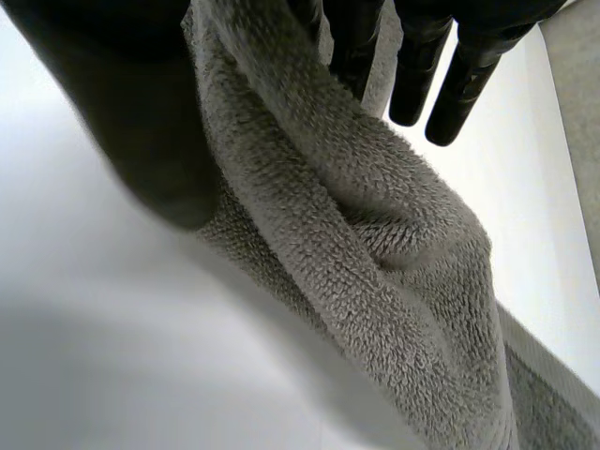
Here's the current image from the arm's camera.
* **pixel column 567, row 307 depth from viewpoint (inches):** 18.2
* **sensor-to-pixel column 562, row 324 distance (inches):** 17.3
* **camera depth of pixel column 541, row 246 (inches):** 18.0
* **depth separation pixel column 543, row 164 to pixel column 563, row 18 (inches):** 8.7
* **pixel column 557, row 302 depth (inches):** 17.5
* **spatial distance pixel column 567, row 307 to pixel column 541, row 246 (inches):** 3.4
* **depth reading for pixel column 577, row 250 (inches):** 21.5
